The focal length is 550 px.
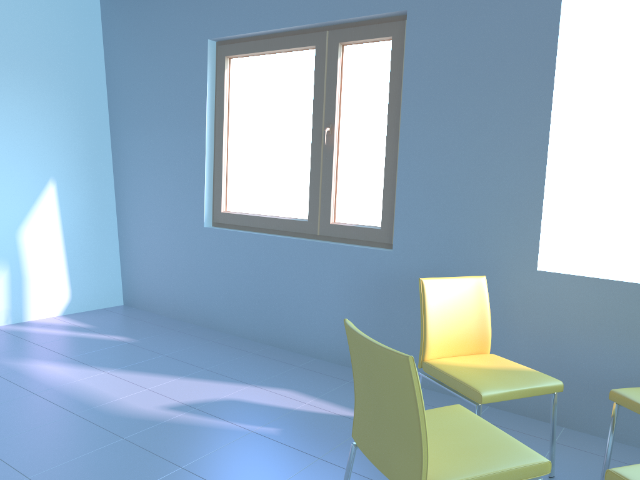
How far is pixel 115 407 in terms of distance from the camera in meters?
2.55

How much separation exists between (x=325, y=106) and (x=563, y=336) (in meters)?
1.80

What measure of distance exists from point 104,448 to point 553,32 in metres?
2.59

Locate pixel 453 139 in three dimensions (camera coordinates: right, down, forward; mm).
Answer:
(668, -502, 2775)

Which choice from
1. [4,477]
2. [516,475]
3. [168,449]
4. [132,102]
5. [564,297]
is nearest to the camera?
[516,475]

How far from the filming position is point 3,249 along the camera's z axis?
3.72m

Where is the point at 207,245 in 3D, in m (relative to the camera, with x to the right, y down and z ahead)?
(-0.78, 0.04, 3.85)

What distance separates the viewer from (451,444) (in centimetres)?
155

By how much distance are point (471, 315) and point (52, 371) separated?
86.4 inches

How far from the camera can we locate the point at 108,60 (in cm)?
436

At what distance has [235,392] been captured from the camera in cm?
280

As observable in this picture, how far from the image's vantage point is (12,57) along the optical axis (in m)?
3.81

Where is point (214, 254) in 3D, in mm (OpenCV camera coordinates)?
(-725, 101, 3817)

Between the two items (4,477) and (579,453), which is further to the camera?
(579,453)

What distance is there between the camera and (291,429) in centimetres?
242

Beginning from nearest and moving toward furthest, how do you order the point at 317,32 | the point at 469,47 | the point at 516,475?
the point at 516,475 → the point at 469,47 → the point at 317,32

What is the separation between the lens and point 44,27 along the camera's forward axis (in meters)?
4.00

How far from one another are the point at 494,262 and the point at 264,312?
1.55 meters

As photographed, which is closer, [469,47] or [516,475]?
[516,475]

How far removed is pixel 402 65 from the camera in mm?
2966

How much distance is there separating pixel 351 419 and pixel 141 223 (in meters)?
2.48

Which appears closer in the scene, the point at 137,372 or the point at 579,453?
the point at 579,453

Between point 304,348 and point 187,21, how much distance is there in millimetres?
2352
